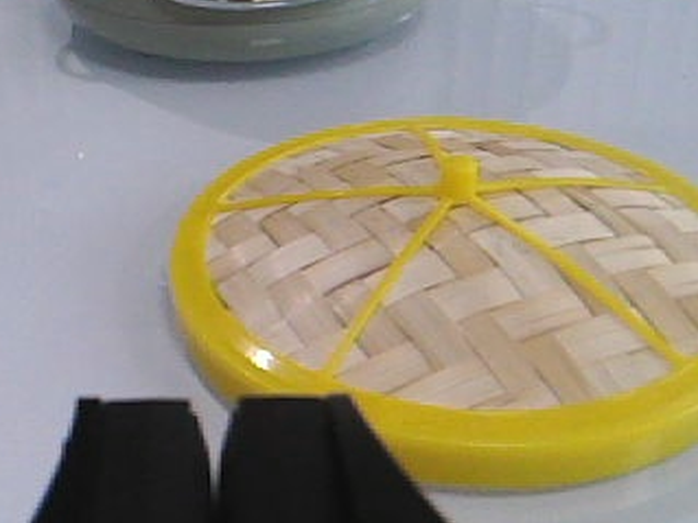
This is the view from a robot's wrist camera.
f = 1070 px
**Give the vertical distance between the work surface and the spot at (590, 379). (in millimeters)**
It's 23 mm up.

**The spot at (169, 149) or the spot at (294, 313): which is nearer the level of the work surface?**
The spot at (169, 149) is lower.

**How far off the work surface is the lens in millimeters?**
The camera is at 249 mm.

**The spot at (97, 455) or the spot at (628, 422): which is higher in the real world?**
The spot at (97, 455) is higher.

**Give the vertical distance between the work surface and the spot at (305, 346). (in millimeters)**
It's 22 mm up.

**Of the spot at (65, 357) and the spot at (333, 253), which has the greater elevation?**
The spot at (333, 253) is higher.

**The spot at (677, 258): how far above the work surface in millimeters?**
It's 28 mm up.

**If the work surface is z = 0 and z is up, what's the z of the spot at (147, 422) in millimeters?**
Its height is 176 mm.

